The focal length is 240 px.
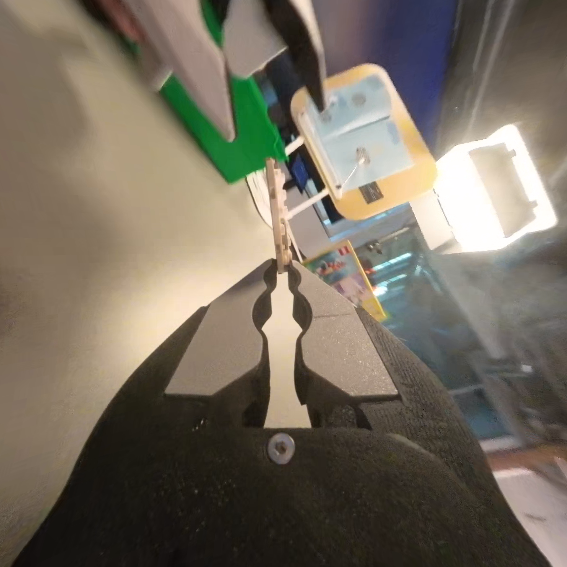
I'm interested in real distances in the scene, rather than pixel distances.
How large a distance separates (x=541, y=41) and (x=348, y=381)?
3.623 metres

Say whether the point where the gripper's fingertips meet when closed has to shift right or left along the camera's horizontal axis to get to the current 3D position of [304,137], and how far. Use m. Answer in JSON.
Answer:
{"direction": "right", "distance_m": 0.048}

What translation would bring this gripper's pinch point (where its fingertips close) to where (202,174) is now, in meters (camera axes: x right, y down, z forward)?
(-0.104, -0.126, 0.152)

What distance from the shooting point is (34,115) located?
5.10 inches

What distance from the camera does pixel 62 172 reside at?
13.0 centimetres

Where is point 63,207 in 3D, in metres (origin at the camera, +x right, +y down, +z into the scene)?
(-0.113, -0.039, 0.122)

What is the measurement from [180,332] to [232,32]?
0.179 metres

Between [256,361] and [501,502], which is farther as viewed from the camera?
[256,361]

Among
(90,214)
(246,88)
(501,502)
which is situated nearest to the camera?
(501,502)

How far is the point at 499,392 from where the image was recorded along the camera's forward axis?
4612 millimetres

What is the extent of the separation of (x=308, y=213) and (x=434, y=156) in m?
2.602

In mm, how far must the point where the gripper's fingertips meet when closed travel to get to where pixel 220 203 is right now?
211

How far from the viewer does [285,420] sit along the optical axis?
238 mm

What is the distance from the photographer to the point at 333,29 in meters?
1.120

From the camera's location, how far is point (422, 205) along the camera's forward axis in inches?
27.81

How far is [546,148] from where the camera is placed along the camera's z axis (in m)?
2.429

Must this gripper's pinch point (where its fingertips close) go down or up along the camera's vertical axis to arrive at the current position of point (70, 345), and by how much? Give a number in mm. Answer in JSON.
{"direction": "down", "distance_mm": 39}

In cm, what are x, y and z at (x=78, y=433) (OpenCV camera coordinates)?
(-7.8, 5.7, 9.0)

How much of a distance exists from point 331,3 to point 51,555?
1.645 m

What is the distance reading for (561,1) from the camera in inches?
71.78

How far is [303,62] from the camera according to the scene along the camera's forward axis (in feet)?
0.417

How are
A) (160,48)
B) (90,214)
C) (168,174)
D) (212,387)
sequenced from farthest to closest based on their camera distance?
(168,174) > (90,214) > (160,48) > (212,387)

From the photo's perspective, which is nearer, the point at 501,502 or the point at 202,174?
the point at 501,502

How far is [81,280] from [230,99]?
0.356 ft

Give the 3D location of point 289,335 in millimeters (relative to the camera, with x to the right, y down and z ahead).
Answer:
(9, 78, 353)

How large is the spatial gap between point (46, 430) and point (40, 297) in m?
0.051
